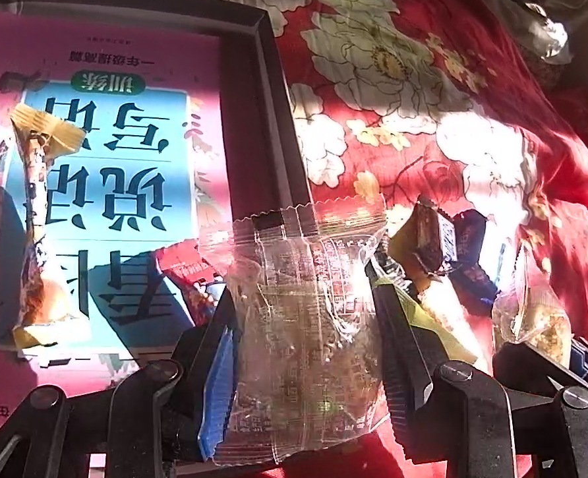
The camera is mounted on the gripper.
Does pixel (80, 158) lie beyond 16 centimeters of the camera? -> yes
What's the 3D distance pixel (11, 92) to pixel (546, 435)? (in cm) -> 29.9 centimeters
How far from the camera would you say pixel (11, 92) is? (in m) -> 0.202 meters
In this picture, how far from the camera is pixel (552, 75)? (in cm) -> 125.8 centimeters
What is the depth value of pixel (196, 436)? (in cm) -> 7.2 centimeters
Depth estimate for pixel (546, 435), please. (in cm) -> 6.6 centimeters
